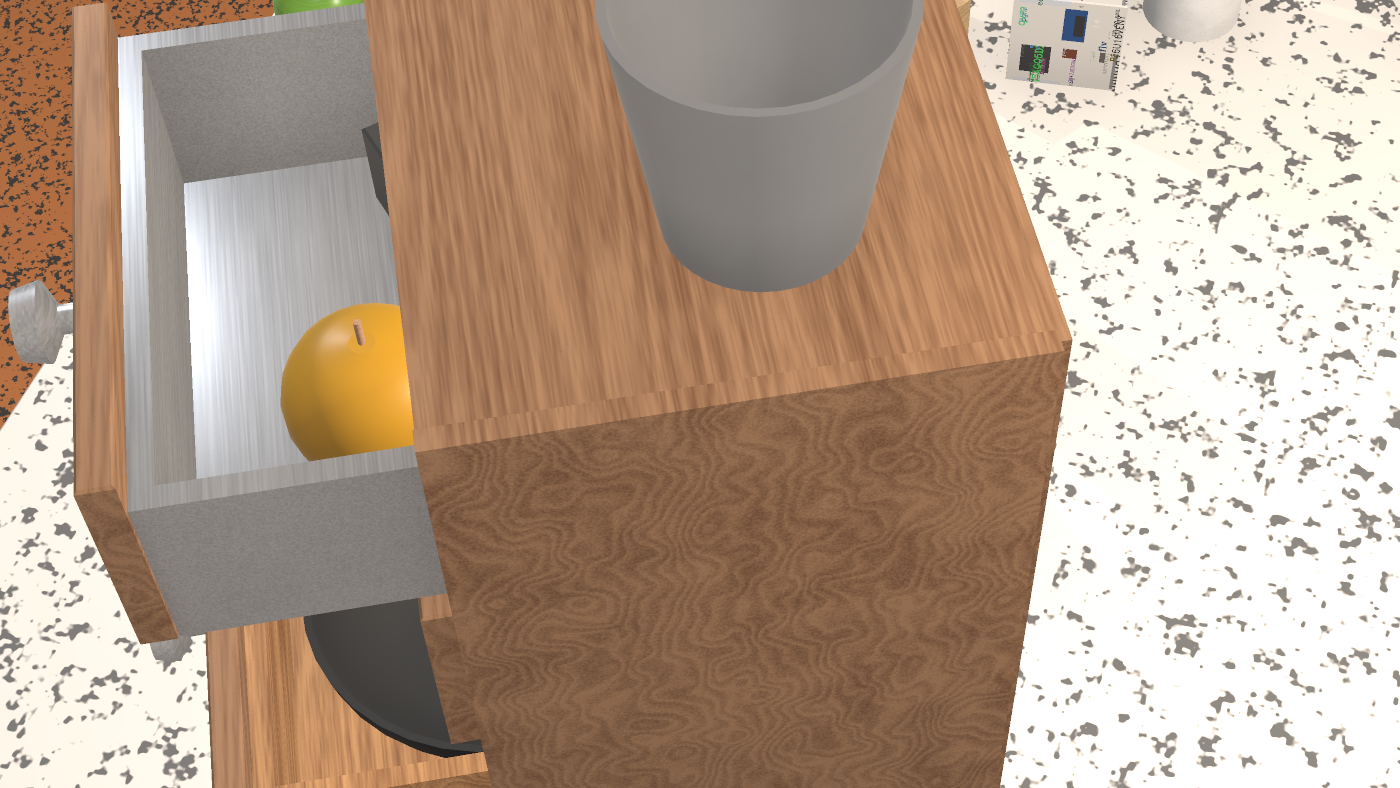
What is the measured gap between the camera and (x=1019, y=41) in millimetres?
1367

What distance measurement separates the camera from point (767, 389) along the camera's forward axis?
0.644 m

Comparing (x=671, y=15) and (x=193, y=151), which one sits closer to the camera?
(x=671, y=15)

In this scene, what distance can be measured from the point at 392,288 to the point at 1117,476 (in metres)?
0.543

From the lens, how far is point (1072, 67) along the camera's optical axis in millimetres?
1376

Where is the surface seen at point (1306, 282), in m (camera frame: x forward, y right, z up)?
(1.290, 0.347, 0.064)

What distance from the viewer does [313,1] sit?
1386 millimetres

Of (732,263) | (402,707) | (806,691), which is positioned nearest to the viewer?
(732,263)

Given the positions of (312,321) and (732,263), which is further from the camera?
(312,321)

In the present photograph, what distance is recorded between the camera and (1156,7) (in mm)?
1405

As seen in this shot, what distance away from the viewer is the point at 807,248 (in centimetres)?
65.0

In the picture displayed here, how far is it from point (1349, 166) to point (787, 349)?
78.8 cm

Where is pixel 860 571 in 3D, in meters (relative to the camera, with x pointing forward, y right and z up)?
(0.726, 0.052, -0.057)

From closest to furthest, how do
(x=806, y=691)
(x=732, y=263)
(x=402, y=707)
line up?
(x=732, y=263), (x=806, y=691), (x=402, y=707)

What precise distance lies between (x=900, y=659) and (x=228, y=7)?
1.985 meters

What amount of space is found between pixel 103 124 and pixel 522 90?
137 millimetres

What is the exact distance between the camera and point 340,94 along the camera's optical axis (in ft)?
2.641

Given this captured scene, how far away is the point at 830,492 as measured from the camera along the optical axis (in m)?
0.687

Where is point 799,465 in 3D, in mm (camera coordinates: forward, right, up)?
(672, 30, -21)

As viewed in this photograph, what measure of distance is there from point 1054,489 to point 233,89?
0.569m

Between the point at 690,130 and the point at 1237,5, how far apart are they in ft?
2.902

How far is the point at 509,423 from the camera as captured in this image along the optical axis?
640 mm
